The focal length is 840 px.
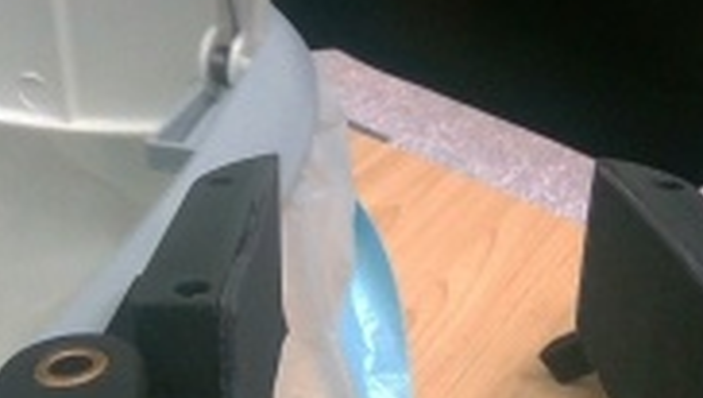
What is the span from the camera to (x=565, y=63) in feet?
4.509

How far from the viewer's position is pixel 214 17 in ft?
0.519

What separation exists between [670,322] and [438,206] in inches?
18.54

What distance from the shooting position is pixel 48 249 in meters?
0.245

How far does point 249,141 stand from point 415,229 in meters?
0.415

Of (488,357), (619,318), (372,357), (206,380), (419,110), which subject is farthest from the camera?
(419,110)

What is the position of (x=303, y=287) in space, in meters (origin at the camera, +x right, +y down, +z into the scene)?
(-0.008, 0.016, 0.147)

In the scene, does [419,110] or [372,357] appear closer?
[372,357]

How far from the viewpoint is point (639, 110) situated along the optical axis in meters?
1.331

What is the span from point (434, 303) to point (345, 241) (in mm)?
306

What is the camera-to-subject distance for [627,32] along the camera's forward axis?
4.216 ft

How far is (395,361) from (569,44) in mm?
1228

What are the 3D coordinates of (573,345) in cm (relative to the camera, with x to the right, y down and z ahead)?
(11.2, 7.4, 42.2)

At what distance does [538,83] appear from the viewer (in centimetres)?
142.7

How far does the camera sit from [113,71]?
0.572 ft

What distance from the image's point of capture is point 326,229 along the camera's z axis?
0.160m

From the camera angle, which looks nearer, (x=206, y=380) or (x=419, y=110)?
(x=206, y=380)

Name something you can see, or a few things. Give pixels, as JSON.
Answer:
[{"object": "clear bag", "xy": [361, 376]}]
